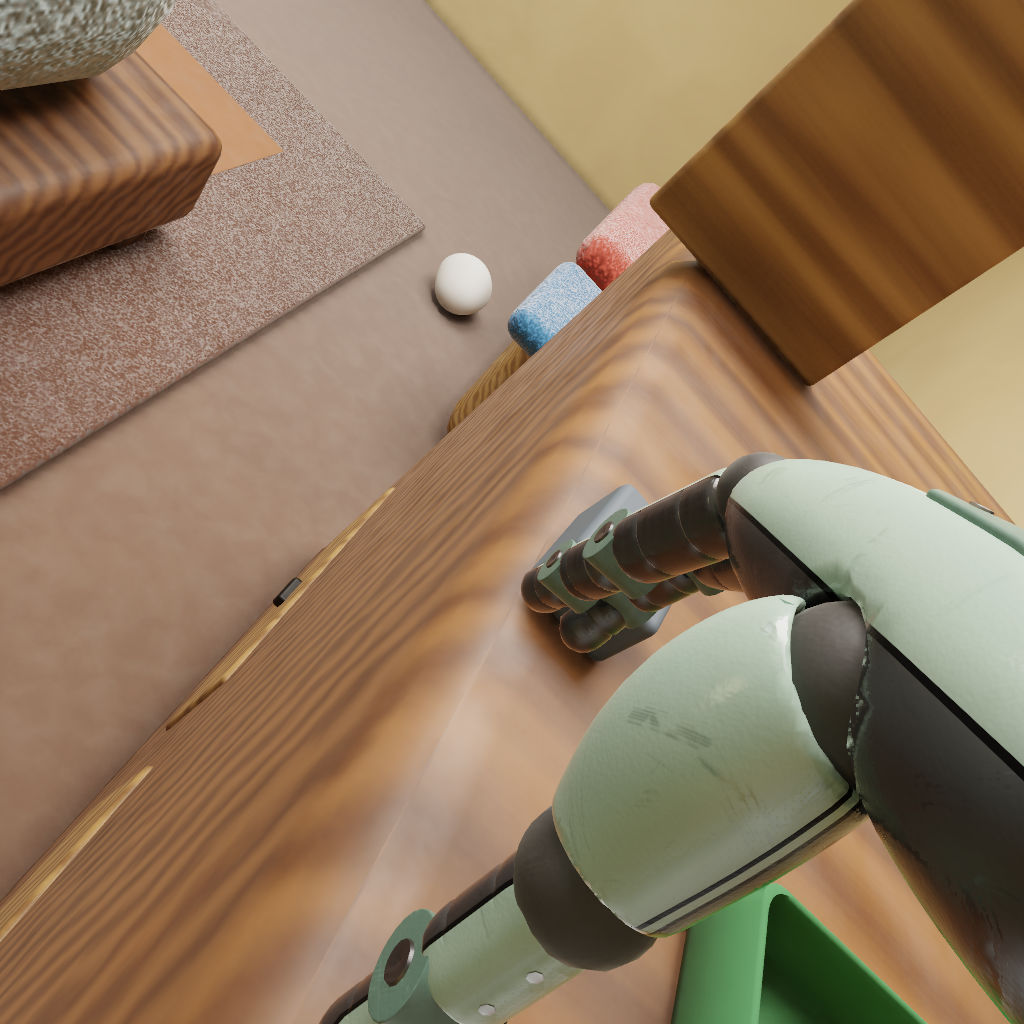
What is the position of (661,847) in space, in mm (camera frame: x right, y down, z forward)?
(15, 34, 77)

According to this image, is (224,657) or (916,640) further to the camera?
(224,657)

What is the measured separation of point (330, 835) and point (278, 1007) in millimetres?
39

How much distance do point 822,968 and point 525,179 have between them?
102.83 inches

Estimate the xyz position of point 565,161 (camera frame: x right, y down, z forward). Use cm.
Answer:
(19.9, -130.3, 284.3)

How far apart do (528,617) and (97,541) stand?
3.189 feet

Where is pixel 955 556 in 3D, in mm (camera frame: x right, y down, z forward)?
(41, 4, 72)

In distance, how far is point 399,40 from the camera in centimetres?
242.3

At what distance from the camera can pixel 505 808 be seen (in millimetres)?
209

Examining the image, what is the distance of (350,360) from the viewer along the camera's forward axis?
1549 mm

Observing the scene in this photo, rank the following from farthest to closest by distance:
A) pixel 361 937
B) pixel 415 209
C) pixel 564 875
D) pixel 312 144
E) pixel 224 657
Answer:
pixel 415 209 → pixel 312 144 → pixel 224 657 → pixel 361 937 → pixel 564 875

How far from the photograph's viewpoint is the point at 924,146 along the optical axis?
45.7 centimetres

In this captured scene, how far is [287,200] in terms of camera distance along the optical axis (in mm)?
1624

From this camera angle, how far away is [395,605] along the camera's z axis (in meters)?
0.33

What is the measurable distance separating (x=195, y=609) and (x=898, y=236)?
3.180 feet

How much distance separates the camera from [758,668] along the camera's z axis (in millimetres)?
74

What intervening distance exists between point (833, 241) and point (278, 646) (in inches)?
19.11

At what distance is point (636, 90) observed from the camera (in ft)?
8.67

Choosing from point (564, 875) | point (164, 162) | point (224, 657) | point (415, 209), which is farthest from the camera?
point (415, 209)

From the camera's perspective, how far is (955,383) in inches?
71.25

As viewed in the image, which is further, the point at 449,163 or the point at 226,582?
the point at 449,163

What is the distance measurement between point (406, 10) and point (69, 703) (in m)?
2.53

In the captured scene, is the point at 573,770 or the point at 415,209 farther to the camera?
the point at 415,209
